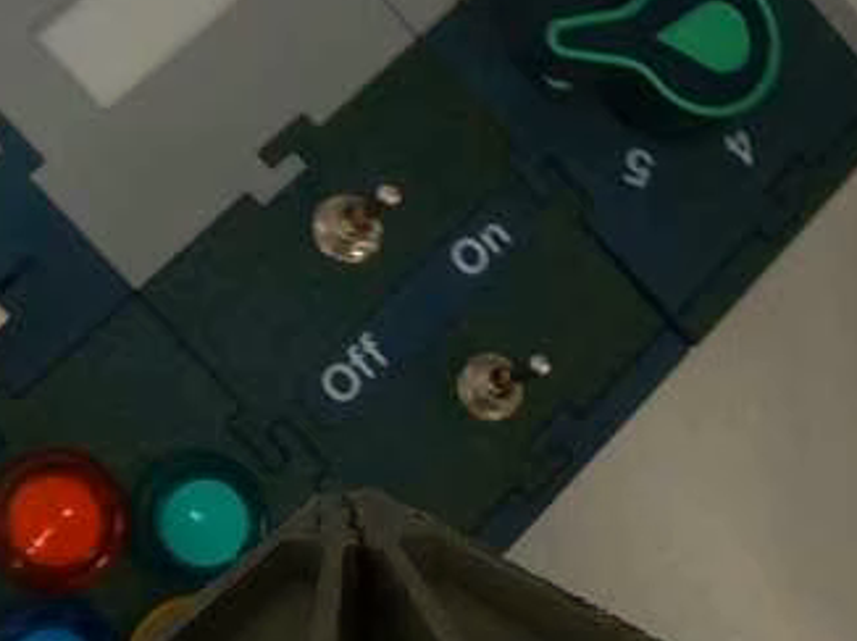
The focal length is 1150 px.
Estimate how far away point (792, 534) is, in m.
0.389
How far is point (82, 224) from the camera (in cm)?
27.2
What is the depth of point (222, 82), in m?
0.283
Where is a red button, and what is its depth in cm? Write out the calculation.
Location: (51, 521)
Edges: (48, 464), (69, 583)
Span in pixels = sqrt((69 - 48)^2 + (583 - 464)^2) = 121 px
Real span ≈ 2.7 cm
Distance from the camera = focal length * real span / span in pixels = 1150 * 2.7 / 121 = 25.7 cm
